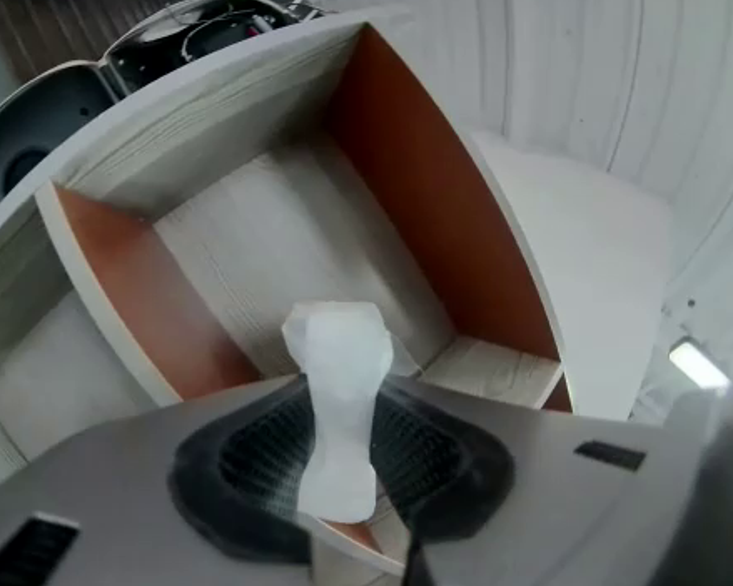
Question: Which lies at the greater depth: the point at 167,94 or the point at 328,35?
Answer: point at 328,35

Question: Between the point at 525,212 and the point at 358,221, what's closest to the camera?
Answer: point at 358,221

Question: Could you check if the point at 379,152 is closer to the camera than 10 centimetres? (yes/no)
Answer: no

Question: How far back from the lens is the point at 328,289 (centimetres)? Digits only.
Answer: 24.4

Question: Depth to the point at 429,136, please. Report lengths in centimetres. Digits only.
Answer: 15.0

Question: How far is the point at 429,136 to the point at 167,94 (centimetres)? Digits only.
Answer: 15.7

Question: Give the 3D distance separating the point at 328,35 and the point at 379,152. Report lengths in centimetres. Digits only.
Answer: 10.7

